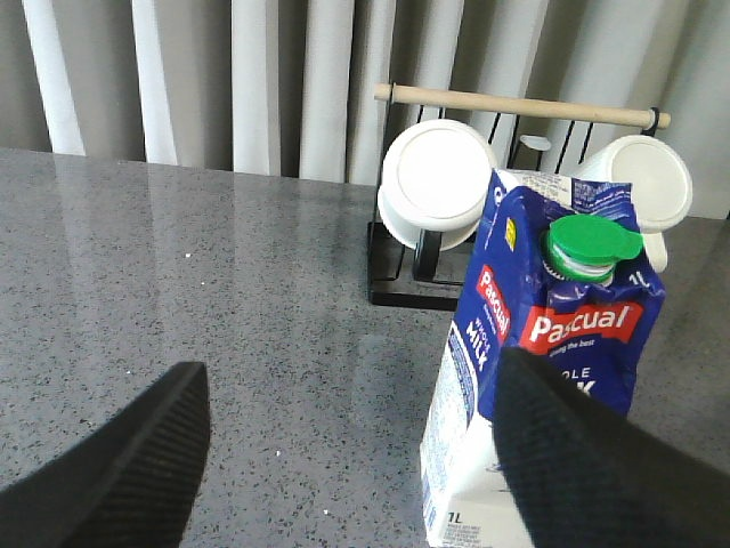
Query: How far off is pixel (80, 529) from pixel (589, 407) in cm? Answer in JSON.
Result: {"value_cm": 7.1}
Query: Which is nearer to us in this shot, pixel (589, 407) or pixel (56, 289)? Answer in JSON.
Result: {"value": "pixel (589, 407)"}
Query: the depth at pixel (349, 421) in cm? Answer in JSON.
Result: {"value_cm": 38.2}
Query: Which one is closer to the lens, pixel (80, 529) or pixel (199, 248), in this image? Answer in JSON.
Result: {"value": "pixel (80, 529)"}
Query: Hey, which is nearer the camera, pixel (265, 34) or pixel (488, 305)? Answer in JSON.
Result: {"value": "pixel (488, 305)"}
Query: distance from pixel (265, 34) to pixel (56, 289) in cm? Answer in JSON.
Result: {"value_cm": 33.8}
